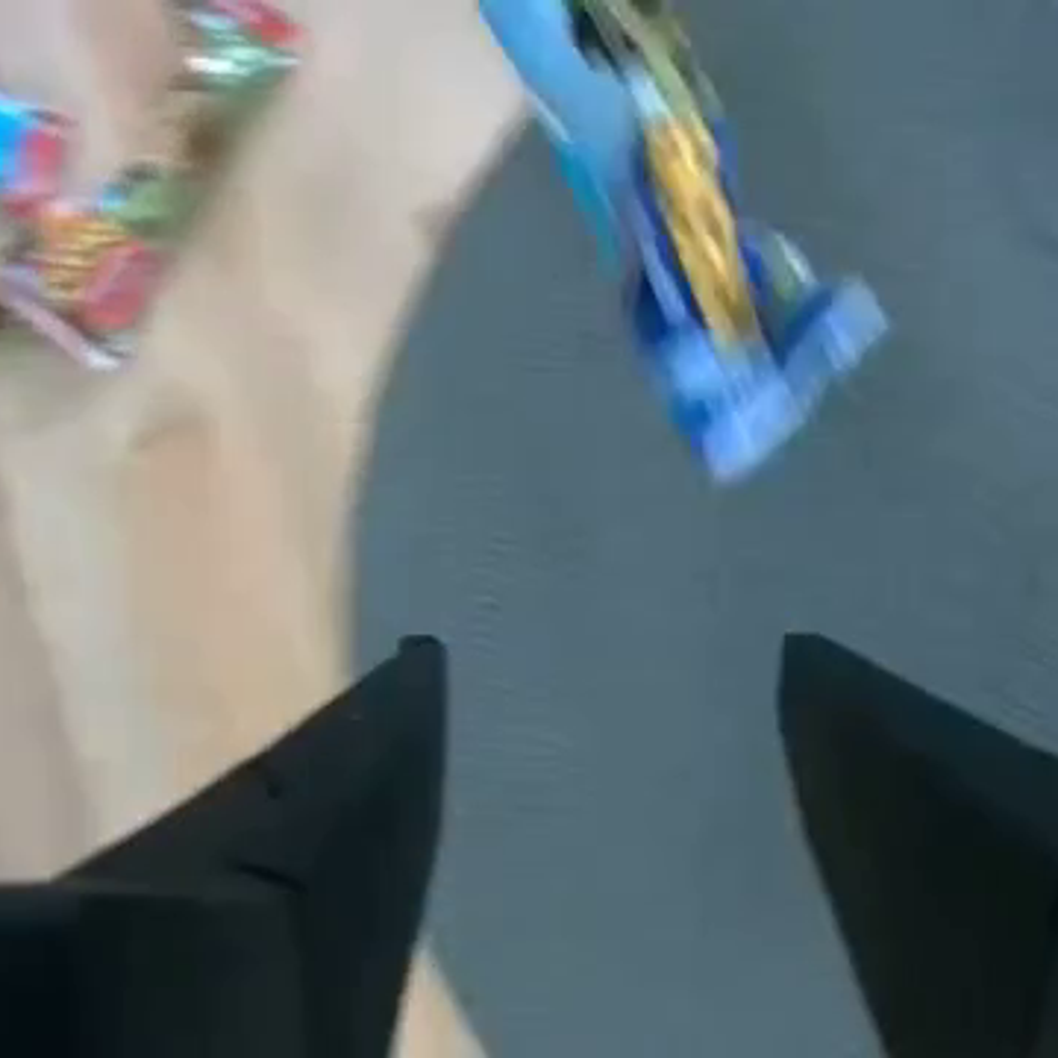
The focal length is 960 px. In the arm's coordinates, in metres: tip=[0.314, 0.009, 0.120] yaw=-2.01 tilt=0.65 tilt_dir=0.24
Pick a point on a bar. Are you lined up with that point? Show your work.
Bar: at (683, 204)
Where the gripper would land if it went straight down: (824, 671)
Offset right in the image: about 0.002 m
Offset up in the image: about 0.065 m
Image right, in the arm's axes = (cos(yaw), sin(yaw)) = (cos(-2.01), sin(-2.01)) = (-0.425, -0.905)
Image up, in the arm's axes = (-sin(yaw), cos(yaw)) = (0.905, -0.425)
Move = offset right * image right + offset up * image up = 0.002 * (-0.425, -0.905) + 0.065 * (0.905, -0.425) = (0.058, -0.029) m
Target = tip + move = (0.314, 0.009) + (0.058, -0.029) = (0.372, -0.020) m
Length of the move = sqrt(0.058^2 + (-0.029)^2) = 0.065 m
Lined up (within 0.02 m)? 0.065 >= 0.02, so no
